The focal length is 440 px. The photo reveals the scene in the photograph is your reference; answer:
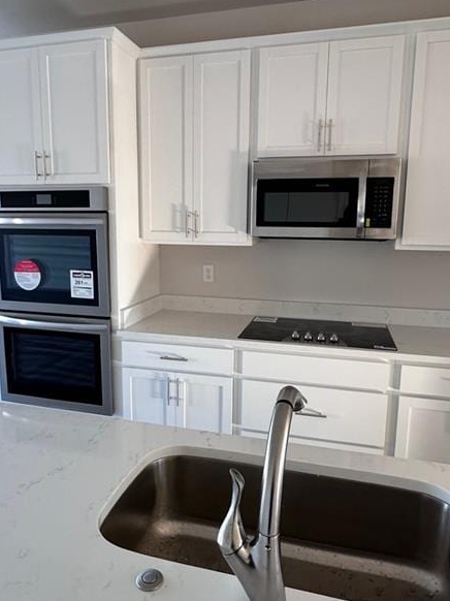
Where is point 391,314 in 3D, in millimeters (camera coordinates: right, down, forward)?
(947, 78, 2543)

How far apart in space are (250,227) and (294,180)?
0.34 metres

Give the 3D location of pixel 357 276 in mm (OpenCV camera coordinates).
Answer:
(767, -142, 2577)

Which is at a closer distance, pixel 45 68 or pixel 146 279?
pixel 45 68

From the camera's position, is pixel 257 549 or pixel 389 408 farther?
pixel 389 408

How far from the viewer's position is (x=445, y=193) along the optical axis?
213 cm

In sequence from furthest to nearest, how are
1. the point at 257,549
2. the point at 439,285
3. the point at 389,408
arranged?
the point at 439,285
the point at 389,408
the point at 257,549

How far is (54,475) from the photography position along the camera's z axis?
99 centimetres

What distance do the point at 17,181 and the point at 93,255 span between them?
0.61 metres

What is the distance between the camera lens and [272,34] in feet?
7.97

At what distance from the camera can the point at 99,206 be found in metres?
2.26

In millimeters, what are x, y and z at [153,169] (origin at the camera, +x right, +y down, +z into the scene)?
(-404, -734, 2448)

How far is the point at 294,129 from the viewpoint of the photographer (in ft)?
7.28

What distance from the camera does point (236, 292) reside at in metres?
2.77

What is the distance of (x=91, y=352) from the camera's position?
2.39m

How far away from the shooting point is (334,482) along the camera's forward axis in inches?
41.2

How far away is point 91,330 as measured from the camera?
93.1 inches

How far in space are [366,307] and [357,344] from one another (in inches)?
20.3

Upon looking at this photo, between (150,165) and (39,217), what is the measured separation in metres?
0.66

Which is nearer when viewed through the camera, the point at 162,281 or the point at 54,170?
the point at 54,170

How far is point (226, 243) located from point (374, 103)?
99cm

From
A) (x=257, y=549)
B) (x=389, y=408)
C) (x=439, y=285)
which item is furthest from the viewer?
(x=439, y=285)

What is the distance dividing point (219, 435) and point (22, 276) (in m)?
1.73
